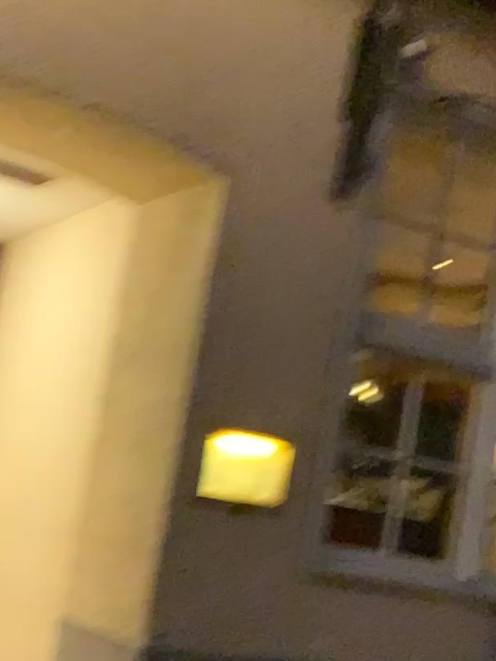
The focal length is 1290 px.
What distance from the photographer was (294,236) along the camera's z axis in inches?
196

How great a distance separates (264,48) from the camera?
16.3 ft

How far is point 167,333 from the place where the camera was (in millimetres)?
4896

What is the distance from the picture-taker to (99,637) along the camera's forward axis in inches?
185

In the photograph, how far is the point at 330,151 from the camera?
5031 millimetres

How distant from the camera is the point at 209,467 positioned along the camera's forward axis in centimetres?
484

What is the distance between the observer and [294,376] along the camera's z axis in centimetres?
492

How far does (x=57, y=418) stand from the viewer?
4.92 metres
